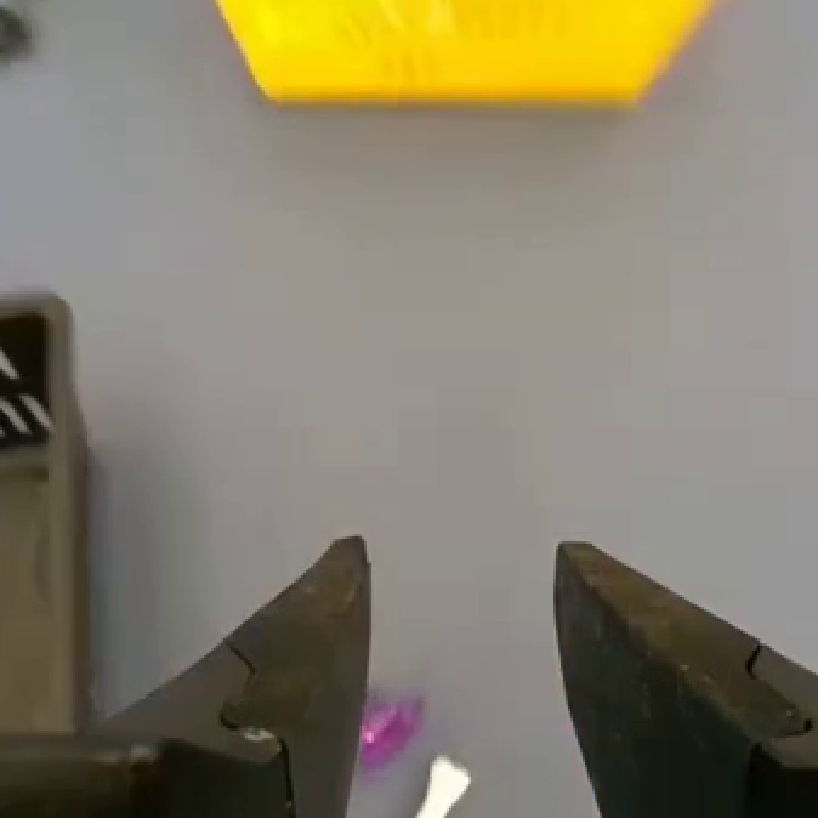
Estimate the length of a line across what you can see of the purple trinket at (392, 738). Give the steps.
Physical size ≈ 1.4 cm
Edge pixels: (392, 700), (392, 760)
Size in the image = 760 - 700 = 60 px
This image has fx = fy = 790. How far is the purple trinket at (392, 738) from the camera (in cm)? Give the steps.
Distance from the camera = focal length × physical size / size in the image = 790 × 1.4 / 60 = 18.4 cm
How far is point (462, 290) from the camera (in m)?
0.238
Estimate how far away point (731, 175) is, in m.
0.252
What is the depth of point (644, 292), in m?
0.238
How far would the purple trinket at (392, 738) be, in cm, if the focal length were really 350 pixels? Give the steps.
Distance from the camera = focal length × physical size / size in the image = 350 × 1.4 / 60 = 8.2 cm
